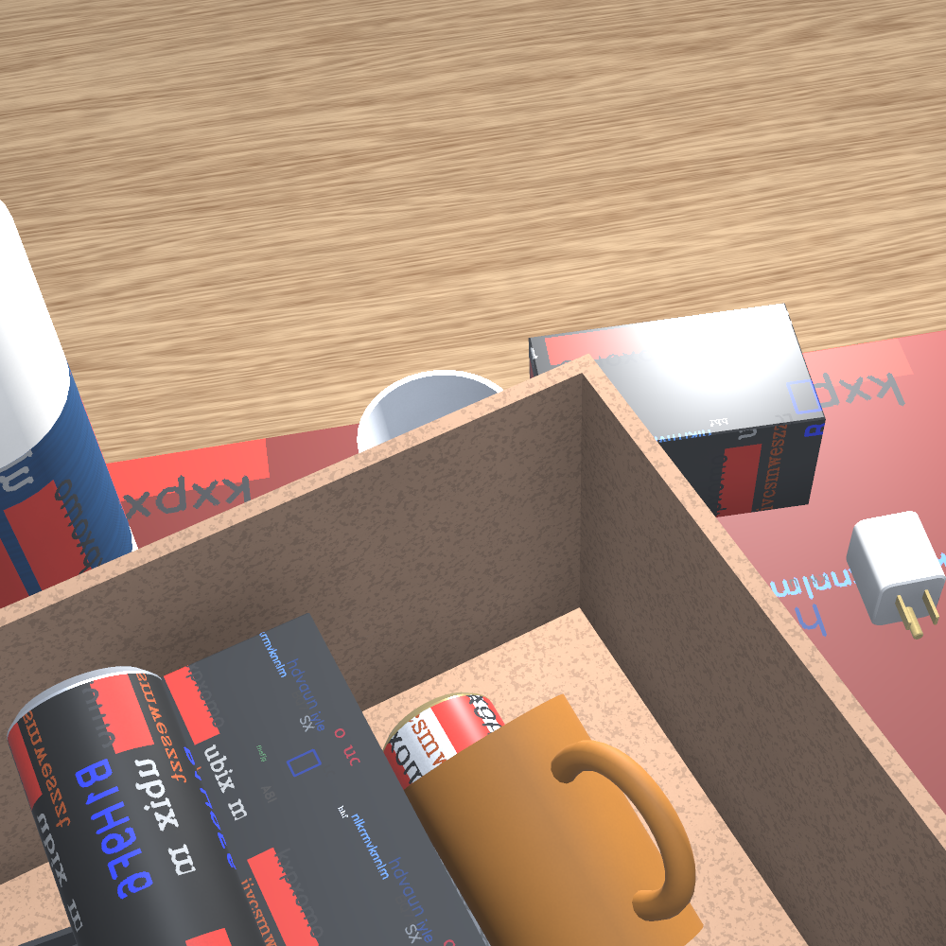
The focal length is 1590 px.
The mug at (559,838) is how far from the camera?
53.0 centimetres
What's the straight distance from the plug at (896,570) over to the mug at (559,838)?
25.0 centimetres
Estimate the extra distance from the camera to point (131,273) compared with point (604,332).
111.1 centimetres
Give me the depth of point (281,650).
58.3 centimetres
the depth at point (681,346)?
74.9 centimetres
